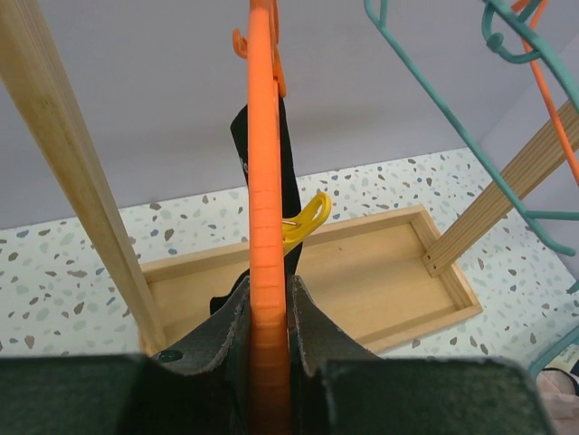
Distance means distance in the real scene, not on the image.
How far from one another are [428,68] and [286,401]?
666 mm

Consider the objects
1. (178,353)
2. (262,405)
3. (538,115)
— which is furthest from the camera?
(538,115)

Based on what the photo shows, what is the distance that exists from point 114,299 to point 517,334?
2.423 feet

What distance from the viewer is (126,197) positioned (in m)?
0.638

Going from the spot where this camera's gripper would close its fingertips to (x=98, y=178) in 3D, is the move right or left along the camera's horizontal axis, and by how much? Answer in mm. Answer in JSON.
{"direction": "left", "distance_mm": 120}

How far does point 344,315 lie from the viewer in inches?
24.56

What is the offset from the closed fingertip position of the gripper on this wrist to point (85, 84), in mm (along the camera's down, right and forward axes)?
(-194, -254, 288)

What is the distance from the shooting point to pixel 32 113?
16.2cm

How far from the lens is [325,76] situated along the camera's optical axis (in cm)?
56.2

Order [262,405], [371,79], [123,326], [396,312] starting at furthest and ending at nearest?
1. [396,312]
2. [371,79]
3. [123,326]
4. [262,405]

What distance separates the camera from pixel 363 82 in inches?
23.70

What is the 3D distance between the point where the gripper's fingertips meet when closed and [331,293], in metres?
0.510

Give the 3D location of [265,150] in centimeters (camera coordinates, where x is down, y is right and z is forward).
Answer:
(-2.7, -1.2, 13.8)

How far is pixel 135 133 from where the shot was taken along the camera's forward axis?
1.727ft

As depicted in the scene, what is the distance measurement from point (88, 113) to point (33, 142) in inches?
3.55

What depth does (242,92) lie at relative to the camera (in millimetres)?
535

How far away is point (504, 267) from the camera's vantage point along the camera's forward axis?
2.480 feet

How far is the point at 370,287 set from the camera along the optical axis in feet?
2.172

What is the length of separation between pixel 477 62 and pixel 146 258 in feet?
2.335

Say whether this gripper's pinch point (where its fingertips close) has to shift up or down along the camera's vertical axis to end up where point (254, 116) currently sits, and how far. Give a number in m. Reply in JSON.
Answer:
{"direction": "up", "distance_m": 0.066}

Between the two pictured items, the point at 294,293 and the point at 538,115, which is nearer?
the point at 294,293

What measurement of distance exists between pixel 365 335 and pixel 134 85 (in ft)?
1.726

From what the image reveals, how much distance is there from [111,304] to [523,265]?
824mm

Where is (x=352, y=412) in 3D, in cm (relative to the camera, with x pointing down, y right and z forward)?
(1.7, 0.5, 3.1)

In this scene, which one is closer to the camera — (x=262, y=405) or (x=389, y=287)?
(x=262, y=405)

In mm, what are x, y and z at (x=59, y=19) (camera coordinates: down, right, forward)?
(-211, -248, 367)

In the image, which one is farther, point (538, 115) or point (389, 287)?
point (538, 115)
